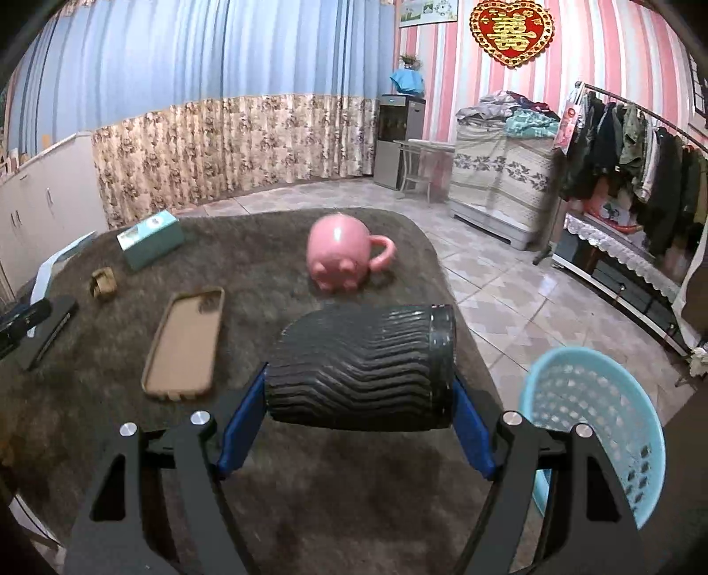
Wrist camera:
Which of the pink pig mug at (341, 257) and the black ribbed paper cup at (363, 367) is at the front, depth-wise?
Going with the black ribbed paper cup.
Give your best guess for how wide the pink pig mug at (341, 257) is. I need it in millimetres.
My estimate is 87 mm.
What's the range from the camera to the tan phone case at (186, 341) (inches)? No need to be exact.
About 9 in from the camera.
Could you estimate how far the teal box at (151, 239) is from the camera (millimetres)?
339 mm.
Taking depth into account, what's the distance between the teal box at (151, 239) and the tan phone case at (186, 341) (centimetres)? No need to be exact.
Around 22 cm.
